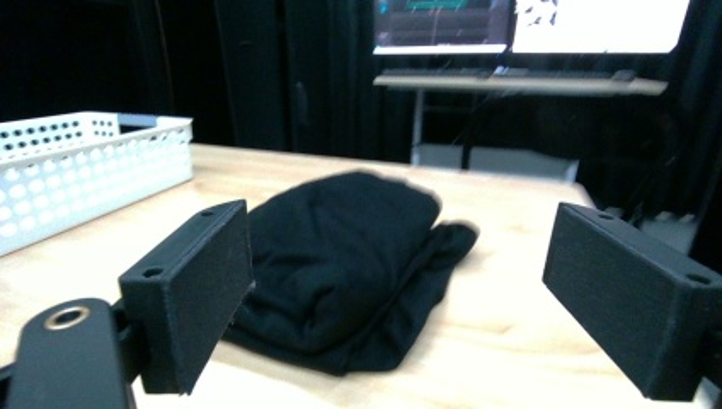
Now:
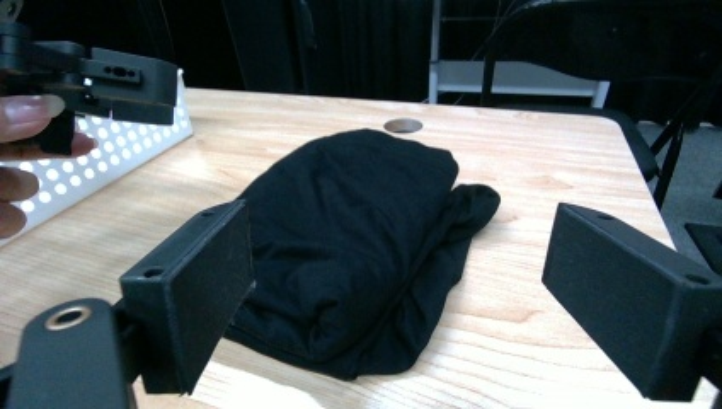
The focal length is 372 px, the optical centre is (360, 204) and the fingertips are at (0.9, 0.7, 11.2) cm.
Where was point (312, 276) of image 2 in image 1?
[309, 275]
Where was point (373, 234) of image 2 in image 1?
[365, 248]
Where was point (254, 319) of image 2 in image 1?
[252, 316]
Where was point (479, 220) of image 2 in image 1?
[460, 249]
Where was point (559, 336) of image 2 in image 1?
[535, 346]
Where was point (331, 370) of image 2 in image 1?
[322, 364]
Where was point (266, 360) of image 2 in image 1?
[260, 358]
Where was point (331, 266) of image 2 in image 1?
[327, 267]
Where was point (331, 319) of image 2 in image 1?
[327, 304]
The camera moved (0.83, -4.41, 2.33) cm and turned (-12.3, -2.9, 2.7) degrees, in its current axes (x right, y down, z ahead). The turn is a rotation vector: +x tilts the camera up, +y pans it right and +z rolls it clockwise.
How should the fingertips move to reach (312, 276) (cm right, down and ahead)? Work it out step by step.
In image 1: (309, 275)
Lens distortion: small
Without the rotation = (309, 275) rotated by (12.3, 2.9, -2.7) degrees = (330, 196)
Disparity in y = 196 − 276 = -80 px
Pixels from centre = 196 − 204 = -8 px
Depth = (focal length × move down − pixels from centre × move ahead) / disparity = (372 × (-4.41) − (-8) × 2.33) / (-80) = (-1640.52 − (-18.64)) / (-80) = -1621.88 / (-80) = 20.3 cm
Right of the camera = (x − centre x) × depth / focal length = (312 − 360) × 20.3 / 372 = -2.6 cm
Down from the camera = (y − centre y) × depth / focal length = (276 − 204) × 20.3 / 372 = 3.9 cm
Offset = (right, down, depth) − fingertips = (-2.6, 3.9, 20.3) − (0.9, 0.7, 11.2) = (-3.5, 3.2, 9.1) cm
Between the fingers? no
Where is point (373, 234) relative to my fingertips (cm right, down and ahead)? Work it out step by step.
In image 1: (365, 248)
Lens distortion: small
Without the rotation = (365, 248) rotated by (12.3, 2.9, -2.7) degrees = (384, 167)
Disparity in y = 167 − 234 = -67 px
Pixels from centre = 167 − 204 = -37 px
Depth = (focal length × move down − pixels from centre × move ahead) / disparity = (372 × (-4.41) − (-37) × 2.33) / (-67) = (-1640.52 − (-86.21)) / (-67) = -1554.31 / (-67) = 23.2 cm
Right of the camera = (x − centre x) × depth / focal length = (373 − 360) × 23.2 / 372 = 0.8 cm
Down from the camera = (y − centre y) × depth / focal length = (234 − 204) × 23.2 / 372 = 1.9 cm
Offset = (right, down, depth) − fingertips = (0.8, 1.9, 23.2) − (0.9, 0.7, 11.2) = (-0.1, 1.2, 12.0) cm
Between the fingers? no
